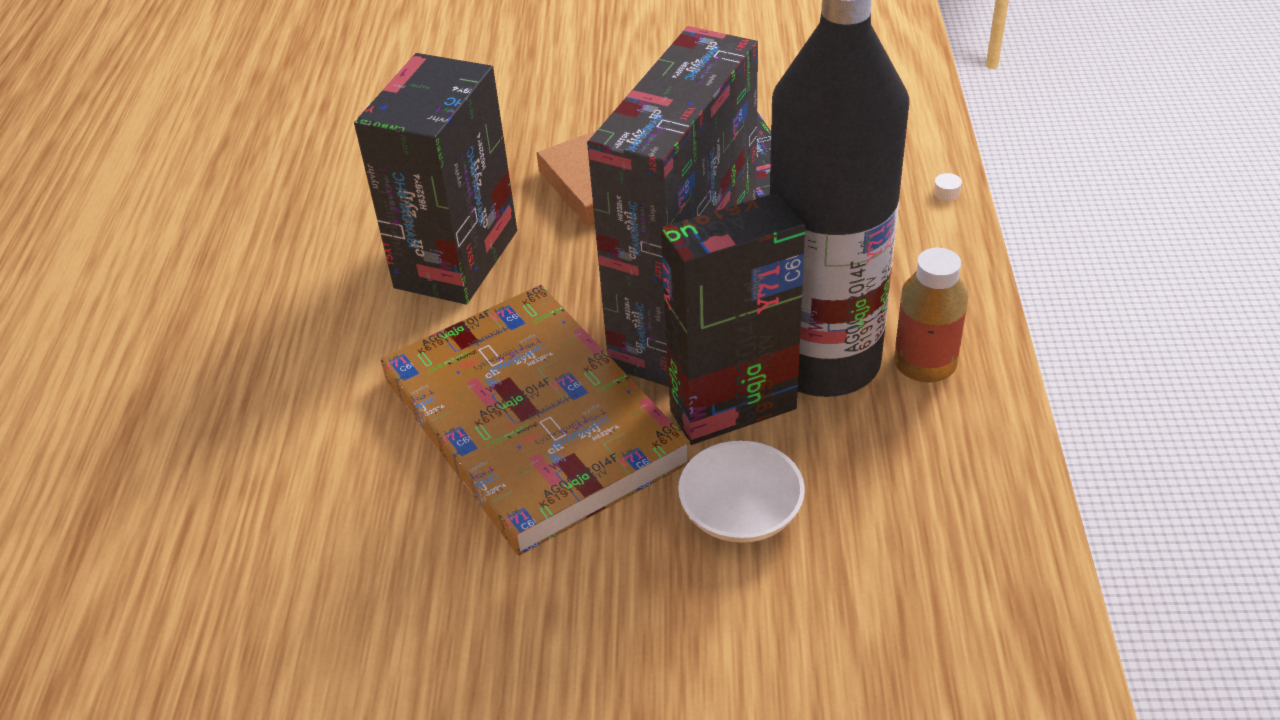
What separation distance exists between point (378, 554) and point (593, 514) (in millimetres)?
149

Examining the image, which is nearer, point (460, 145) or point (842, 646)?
point (842, 646)

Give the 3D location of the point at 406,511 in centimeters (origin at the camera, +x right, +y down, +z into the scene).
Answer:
(-16.4, 10.6, 93.5)

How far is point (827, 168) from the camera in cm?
84.8

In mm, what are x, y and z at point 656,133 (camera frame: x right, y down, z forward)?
(11, -149, 880)

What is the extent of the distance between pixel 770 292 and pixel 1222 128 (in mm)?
2244

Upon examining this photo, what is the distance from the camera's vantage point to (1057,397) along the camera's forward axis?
2266mm

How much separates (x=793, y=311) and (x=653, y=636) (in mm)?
239

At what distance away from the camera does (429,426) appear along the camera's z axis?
96.7 centimetres

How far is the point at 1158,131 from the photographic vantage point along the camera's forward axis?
2.786m

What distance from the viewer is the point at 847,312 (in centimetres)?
93.4

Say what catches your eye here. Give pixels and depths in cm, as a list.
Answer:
- bowl (741, 491): 92.8 cm

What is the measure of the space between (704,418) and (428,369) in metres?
0.214

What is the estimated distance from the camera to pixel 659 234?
2.967 ft

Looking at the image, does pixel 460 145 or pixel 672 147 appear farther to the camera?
pixel 460 145

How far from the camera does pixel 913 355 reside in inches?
38.78

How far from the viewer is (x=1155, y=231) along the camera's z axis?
255.9 centimetres
